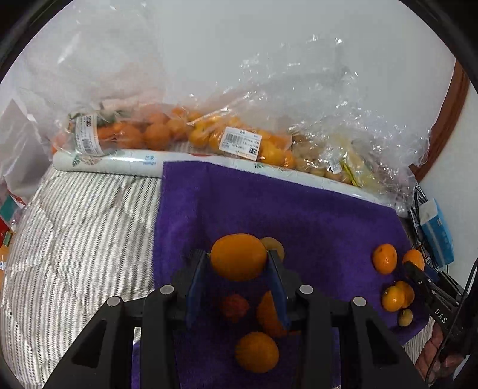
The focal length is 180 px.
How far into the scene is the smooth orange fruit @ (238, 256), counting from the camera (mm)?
Maybe 105 millimetres.
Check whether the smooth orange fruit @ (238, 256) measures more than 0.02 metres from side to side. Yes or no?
yes
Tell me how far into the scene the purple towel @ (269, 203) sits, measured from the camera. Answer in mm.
Maybe 199 millimetres.
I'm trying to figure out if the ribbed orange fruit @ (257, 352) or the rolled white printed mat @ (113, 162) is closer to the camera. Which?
The ribbed orange fruit is in front.
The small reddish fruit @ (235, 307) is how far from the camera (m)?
That's 0.12 metres.
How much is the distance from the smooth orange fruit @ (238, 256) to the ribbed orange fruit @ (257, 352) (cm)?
They're about 7 centimetres apart.
